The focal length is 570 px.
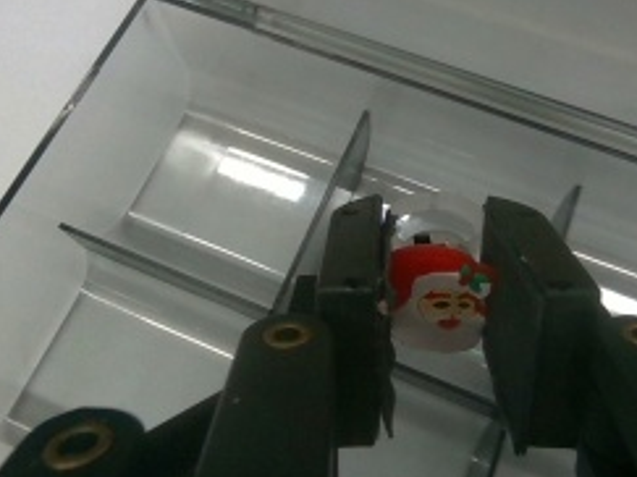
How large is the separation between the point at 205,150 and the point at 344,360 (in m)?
0.12

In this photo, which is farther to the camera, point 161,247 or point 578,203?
point 161,247

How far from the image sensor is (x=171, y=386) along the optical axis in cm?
16.0

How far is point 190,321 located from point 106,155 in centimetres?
5.0

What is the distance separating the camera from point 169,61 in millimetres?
165

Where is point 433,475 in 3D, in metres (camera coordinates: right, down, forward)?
(0.030, 0.061, 0.145)

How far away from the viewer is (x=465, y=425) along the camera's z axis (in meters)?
0.15

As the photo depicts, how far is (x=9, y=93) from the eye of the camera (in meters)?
0.20

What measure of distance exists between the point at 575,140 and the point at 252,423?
10.7 cm

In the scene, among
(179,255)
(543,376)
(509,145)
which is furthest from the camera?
(179,255)

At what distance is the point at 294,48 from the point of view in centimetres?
14.7

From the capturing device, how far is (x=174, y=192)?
0.578 ft

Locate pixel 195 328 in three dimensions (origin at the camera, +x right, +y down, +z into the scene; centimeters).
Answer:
(-3.4, 2.5, 16.4)

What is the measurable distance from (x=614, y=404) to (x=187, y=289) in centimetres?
12.4

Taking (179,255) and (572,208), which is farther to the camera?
(179,255)

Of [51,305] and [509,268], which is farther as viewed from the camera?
[51,305]

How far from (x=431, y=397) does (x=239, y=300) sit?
0.187 feet

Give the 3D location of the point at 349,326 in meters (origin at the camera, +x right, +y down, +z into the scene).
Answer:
(0.004, 0.012, 0.078)

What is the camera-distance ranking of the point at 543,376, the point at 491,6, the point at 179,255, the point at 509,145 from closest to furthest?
the point at 543,376 → the point at 509,145 → the point at 179,255 → the point at 491,6

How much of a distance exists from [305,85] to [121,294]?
0.259 feet

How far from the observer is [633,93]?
0.577 ft

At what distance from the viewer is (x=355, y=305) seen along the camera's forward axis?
0.08 metres

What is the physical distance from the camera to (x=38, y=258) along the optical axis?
149 millimetres
